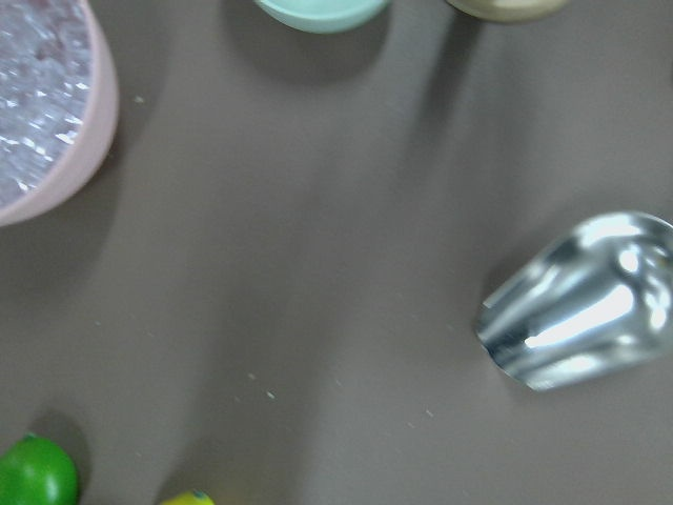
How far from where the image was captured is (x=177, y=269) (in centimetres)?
37.1

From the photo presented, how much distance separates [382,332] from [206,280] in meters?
0.139

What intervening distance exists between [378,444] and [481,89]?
0.280 meters

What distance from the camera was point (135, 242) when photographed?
373 millimetres

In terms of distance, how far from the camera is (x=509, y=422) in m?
0.357

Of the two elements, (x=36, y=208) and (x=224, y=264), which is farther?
(x=224, y=264)

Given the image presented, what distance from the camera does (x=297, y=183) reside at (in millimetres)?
374

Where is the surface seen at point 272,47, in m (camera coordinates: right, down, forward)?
(-0.051, -0.160, 0.384)

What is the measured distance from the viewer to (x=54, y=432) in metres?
0.363

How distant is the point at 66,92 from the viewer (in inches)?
13.01

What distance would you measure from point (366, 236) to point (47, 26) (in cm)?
26.6

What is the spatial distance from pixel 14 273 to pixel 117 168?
112mm

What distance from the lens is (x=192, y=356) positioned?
366 millimetres

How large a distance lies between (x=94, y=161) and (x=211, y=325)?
0.142 meters

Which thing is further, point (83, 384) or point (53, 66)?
point (83, 384)

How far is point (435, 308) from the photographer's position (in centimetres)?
36.5

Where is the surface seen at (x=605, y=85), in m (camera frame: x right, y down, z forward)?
(0.207, -0.128, 0.376)

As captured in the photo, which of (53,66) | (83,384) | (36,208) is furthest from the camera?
(83,384)

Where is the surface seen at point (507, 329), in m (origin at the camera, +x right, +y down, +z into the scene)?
(0.121, 0.056, 0.348)

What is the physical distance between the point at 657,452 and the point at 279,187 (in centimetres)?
34.1

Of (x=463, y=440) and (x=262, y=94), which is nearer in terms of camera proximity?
(x=463, y=440)

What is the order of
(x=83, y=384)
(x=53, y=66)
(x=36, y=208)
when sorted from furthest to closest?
(x=83, y=384) → (x=53, y=66) → (x=36, y=208)

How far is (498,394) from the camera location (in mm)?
359
